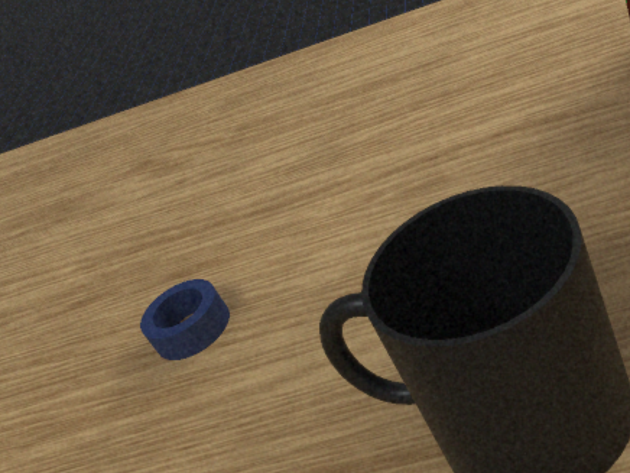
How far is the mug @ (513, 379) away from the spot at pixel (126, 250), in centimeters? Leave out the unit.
40.6
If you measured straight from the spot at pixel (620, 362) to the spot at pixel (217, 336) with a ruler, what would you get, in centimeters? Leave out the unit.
25.6
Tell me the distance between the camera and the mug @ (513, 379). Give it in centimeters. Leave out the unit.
30.6
